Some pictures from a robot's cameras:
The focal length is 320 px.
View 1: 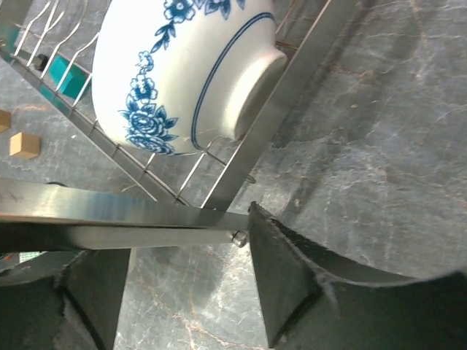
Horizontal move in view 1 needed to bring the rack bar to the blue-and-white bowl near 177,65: right.
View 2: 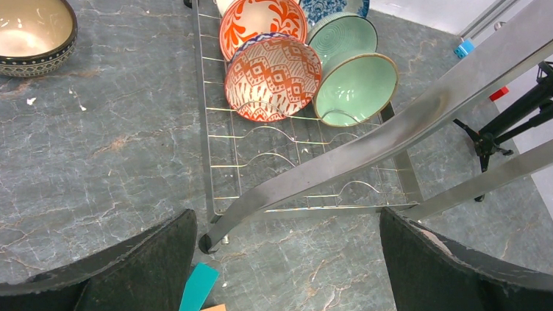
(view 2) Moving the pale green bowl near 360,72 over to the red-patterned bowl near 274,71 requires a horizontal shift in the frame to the left.
